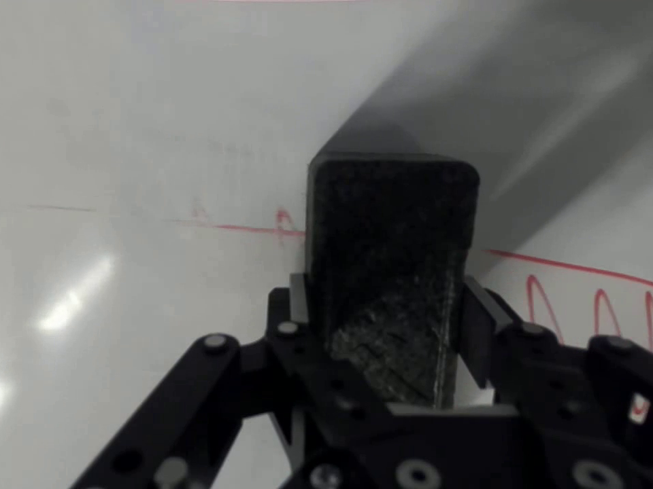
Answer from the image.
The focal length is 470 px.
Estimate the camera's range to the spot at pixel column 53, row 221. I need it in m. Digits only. 0.156
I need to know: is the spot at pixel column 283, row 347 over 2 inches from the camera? Yes.
